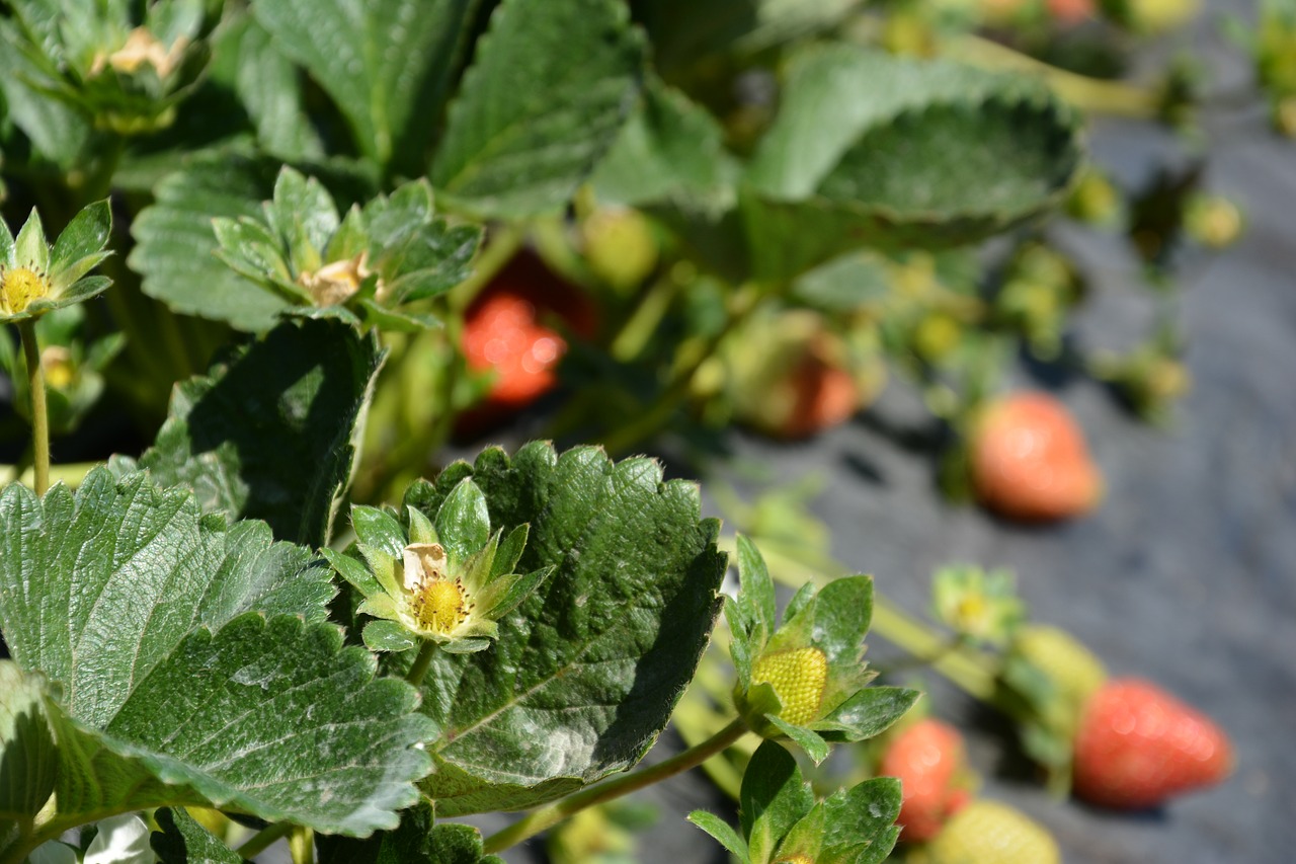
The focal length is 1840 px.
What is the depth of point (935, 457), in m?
0.58
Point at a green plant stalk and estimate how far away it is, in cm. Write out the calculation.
Location: (615, 789)
Edges: (485, 846), (744, 729)
Apparent span = sqrt((744 - 485)^2 + (846 - 729)^2) = 284 px
True span: about 4.3 cm
Depth = focal length * true span / apparent span = 1840 * 4.3 / 284 = 27.9 cm
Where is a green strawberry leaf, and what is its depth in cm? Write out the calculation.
Location: (572, 628)
Edges: (502, 807), (639, 460)
Apparent span = sqrt((639 - 502)^2 + (807 - 460)^2) = 373 px
True span: about 5.7 cm
Depth = focal length * true span / apparent span = 1840 * 5.7 / 373 = 28.1 cm
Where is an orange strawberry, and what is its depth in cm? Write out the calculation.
Location: (1144, 748)
Edges: (1076, 744), (1231, 750)
Apparent span = sqrt((1231 - 1076)^2 + (750 - 744)^2) = 155 px
True span: about 4.0 cm
Depth = focal length * true span / apparent span = 1840 * 4.0 / 155 = 47.5 cm
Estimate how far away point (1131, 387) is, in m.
0.61
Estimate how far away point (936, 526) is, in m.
0.55
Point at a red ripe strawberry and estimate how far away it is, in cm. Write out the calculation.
Location: (521, 331)
Edges: (496, 410), (542, 263)
Apparent span = sqrt((542 - 496)^2 + (410 - 263)^2) = 154 px
True span: about 4.0 cm
Depth = focal length * true span / apparent span = 1840 * 4.0 / 154 = 47.8 cm
